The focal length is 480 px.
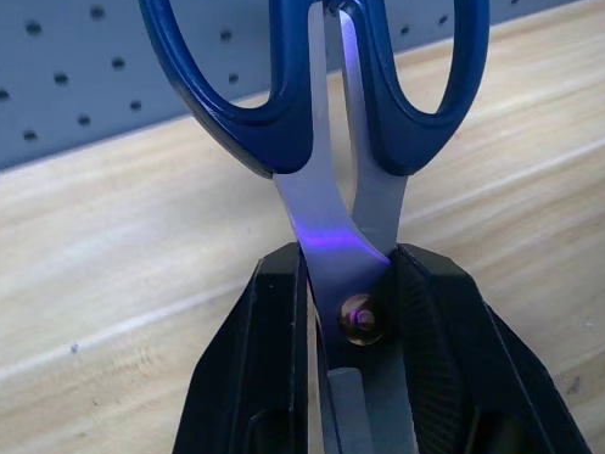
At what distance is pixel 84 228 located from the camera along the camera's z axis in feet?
0.70

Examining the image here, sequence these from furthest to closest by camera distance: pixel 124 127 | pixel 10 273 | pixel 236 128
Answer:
pixel 124 127
pixel 10 273
pixel 236 128

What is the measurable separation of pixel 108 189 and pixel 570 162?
223 millimetres

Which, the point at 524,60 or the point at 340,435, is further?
the point at 524,60

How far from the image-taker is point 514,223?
21.3cm

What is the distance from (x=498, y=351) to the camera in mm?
67

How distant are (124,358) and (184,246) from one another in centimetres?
5.2

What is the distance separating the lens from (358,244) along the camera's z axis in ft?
0.31

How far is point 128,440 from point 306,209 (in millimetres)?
125

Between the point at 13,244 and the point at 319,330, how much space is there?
0.17 m

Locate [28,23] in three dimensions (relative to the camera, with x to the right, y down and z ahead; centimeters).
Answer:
(-10.8, -8.0, 18.6)

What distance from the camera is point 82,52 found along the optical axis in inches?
7.95

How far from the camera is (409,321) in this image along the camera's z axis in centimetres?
8.5

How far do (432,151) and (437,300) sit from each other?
0.114 feet

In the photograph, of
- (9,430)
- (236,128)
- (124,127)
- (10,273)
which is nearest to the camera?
(236,128)

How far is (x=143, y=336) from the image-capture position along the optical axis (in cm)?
18.8

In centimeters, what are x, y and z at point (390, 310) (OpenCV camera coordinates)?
(1.7, 1.7, 9.5)

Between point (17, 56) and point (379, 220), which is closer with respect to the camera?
point (379, 220)

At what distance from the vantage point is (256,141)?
0.279ft

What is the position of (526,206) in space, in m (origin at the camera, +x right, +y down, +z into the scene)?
(0.103, -0.009, 0.218)

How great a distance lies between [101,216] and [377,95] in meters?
0.17

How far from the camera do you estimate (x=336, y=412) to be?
9.2 centimetres

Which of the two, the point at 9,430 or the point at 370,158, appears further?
the point at 9,430
